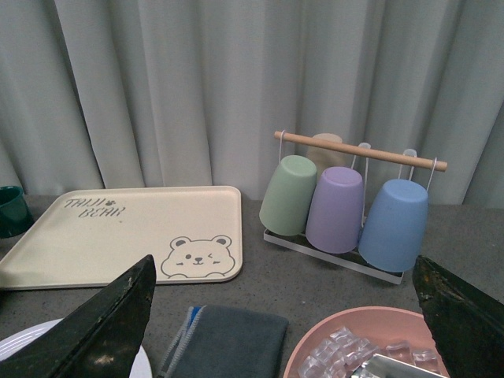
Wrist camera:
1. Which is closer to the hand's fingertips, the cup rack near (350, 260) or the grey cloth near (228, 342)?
The grey cloth.
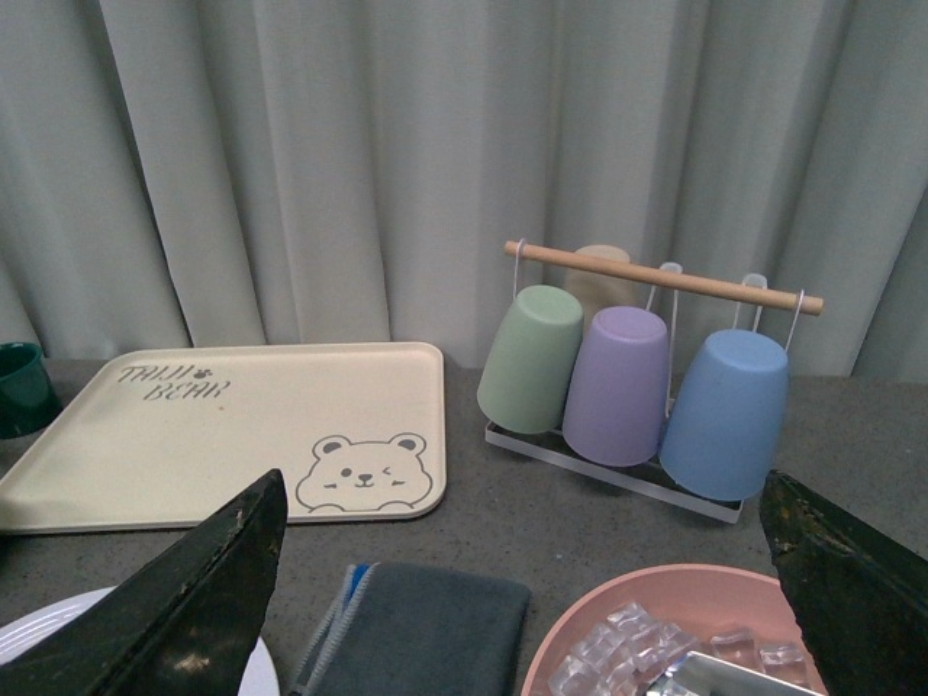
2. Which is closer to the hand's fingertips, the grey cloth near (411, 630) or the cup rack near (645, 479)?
The grey cloth.
